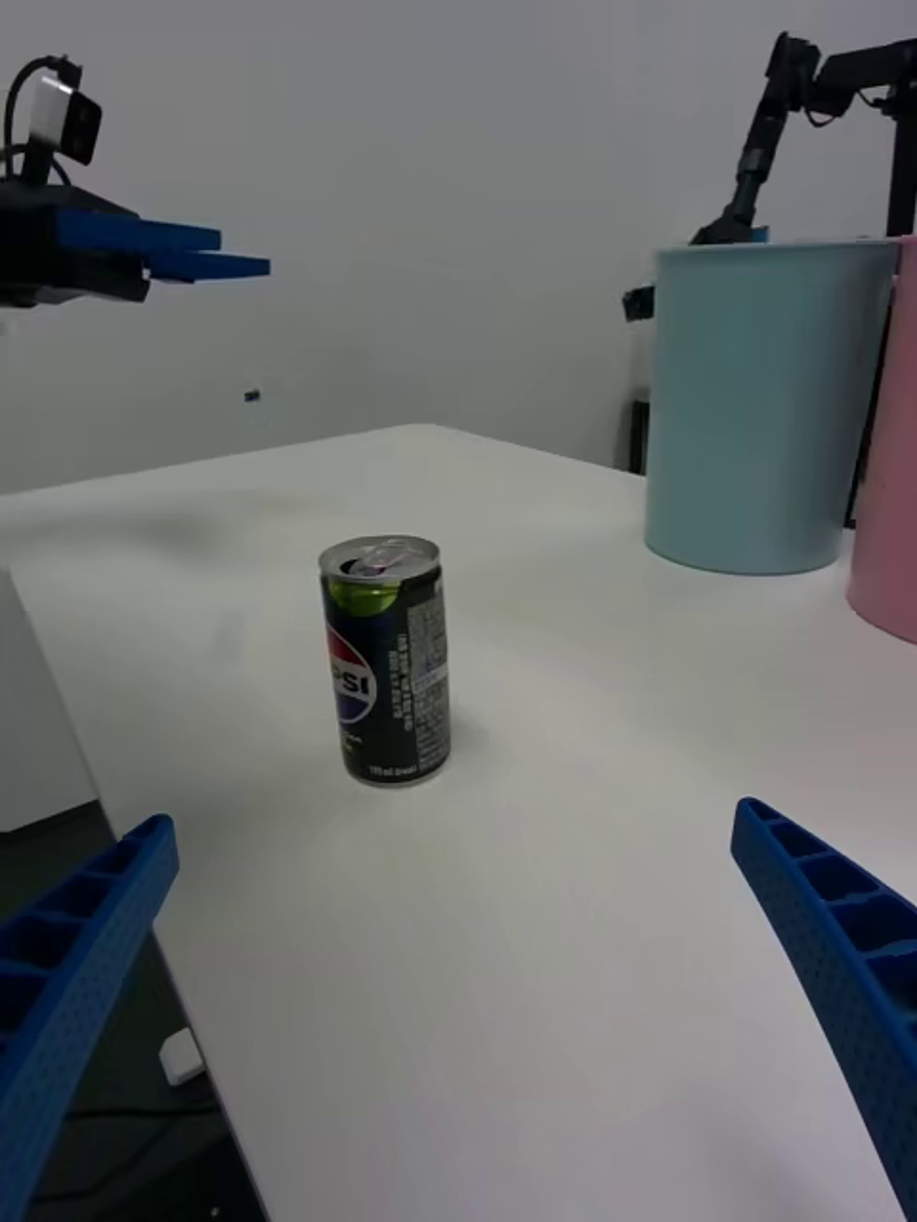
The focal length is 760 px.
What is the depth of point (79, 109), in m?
0.52
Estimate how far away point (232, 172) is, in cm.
134.5
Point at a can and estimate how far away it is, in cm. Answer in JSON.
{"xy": [383, 613], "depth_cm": 30.3}
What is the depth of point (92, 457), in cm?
136.7
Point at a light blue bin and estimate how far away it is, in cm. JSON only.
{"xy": [759, 405], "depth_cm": 49.8}
